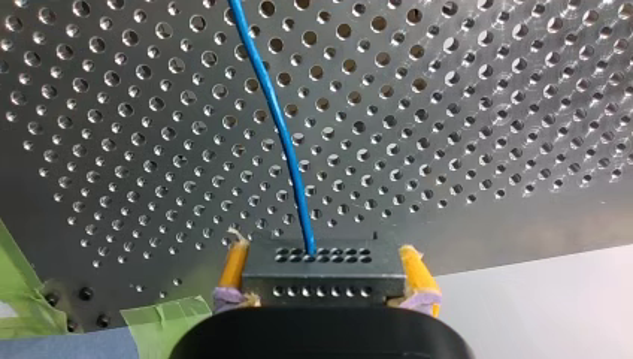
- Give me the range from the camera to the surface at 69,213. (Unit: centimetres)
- about 31.6 cm
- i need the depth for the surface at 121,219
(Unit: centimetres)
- about 31.9 cm
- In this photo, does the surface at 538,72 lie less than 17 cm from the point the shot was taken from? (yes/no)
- no
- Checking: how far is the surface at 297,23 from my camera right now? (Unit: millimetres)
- about 254 mm
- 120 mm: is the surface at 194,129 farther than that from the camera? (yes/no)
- yes
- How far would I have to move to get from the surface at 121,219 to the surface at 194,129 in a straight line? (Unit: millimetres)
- about 90 mm
